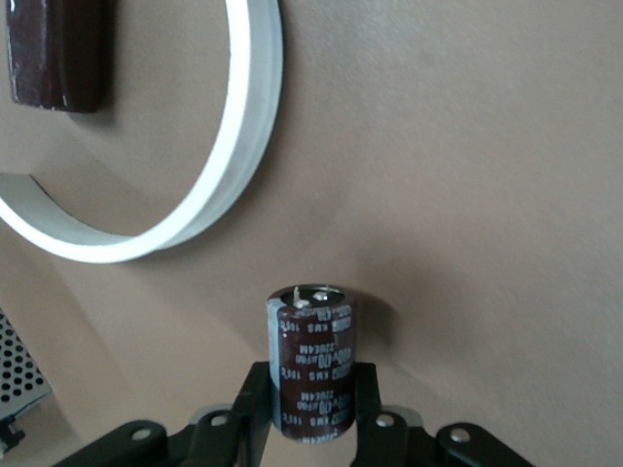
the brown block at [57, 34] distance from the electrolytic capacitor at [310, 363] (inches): 6.1
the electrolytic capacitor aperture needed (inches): 1.1
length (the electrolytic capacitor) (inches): 2.0
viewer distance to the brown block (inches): 6.4
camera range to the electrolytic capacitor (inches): 5.2
